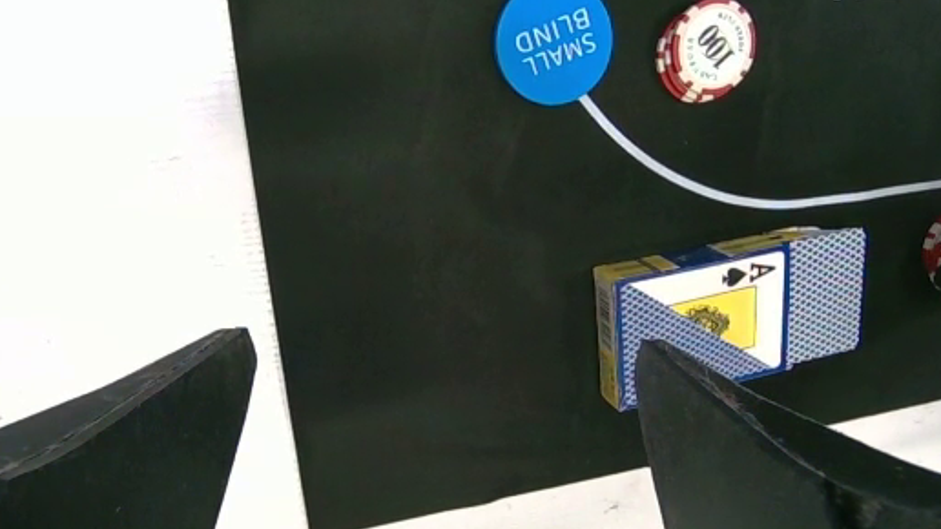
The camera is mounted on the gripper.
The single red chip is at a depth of 302mm.
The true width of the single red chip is 47mm.
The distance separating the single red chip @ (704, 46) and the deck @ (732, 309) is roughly 118mm.
